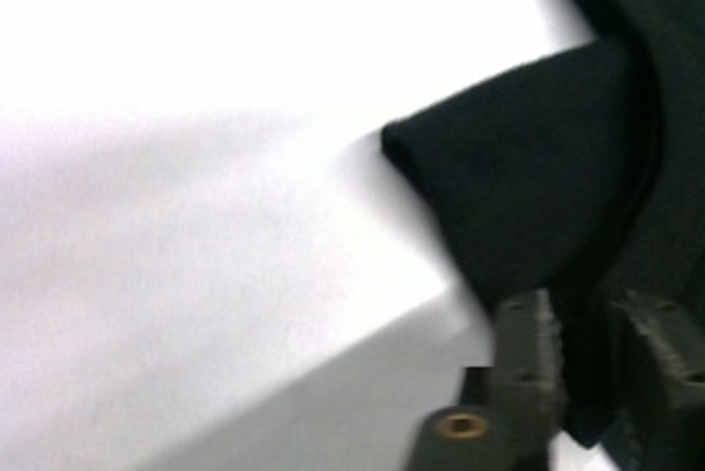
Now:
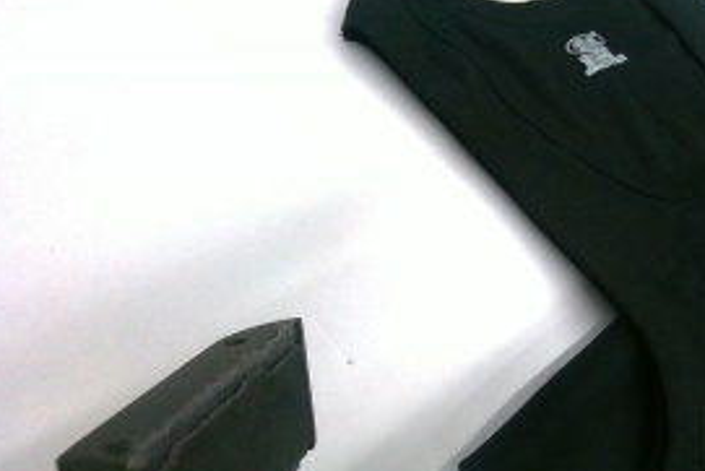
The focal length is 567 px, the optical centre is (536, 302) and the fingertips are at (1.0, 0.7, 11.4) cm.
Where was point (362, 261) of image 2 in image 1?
out of view
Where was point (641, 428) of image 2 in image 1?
[626, 156]
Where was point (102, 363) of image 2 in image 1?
out of view
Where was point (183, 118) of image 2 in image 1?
out of view
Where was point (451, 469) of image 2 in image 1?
[370, 145]
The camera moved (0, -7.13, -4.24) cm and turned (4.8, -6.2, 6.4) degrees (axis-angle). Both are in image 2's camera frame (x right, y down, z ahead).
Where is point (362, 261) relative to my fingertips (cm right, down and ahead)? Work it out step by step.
Match in image 1: out of view, so can't triangulate
Estimated depth ~ 18.9 cm
Right of the camera = (x - centre x) * depth / focal length = (362 - 536) * 18.9 / 567 = -5.8 cm
Down from the camera = (y - centre y) * depth / focal length = (261 - 302) * 18.9 / 567 = -1.4 cm
Offset = (right, down, depth) - fingertips = (-5.8, -1.4, 18.9) - (1.0, 0.7, 11.4) = (-6.8, -2.1, 7.5) cm
Between the fingers? no
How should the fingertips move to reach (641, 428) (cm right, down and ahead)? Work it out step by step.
Match in image 1: (626, 156)
Lens distortion: small
With the camera's turn undone = (626, 156) rotated by (-4.8, 6.2, -6.4) degrees = (673, 191)
Shift in y = 191 - 428 = -237 px
Pixels from centre = 191 - 302 = -111 px
Depth = (focal length * move down - pixels from centre * move ahead) / shift = (567 * (-7.13) - (-111) * (-4.24)) / (-237) = (-4042.71 - 470.64) / (-237) = -4513.35 / (-237) = 19.0 cm
Right of the camera = (x - centre x) * depth / focal length = (641 - 536) * 19.0 / 567 = 3.5 cm
Down from the camera = (y - centre y) * depth / focal length = (428 - 302) * 19.0 / 567 = 4.2 cm
Offset = (right, down, depth) - fingertips = (3.5, 4.2, 19.0) - (1.0, 0.7, 11.4) = (2.5, 3.5, 7.6) cm
Between the fingers? no
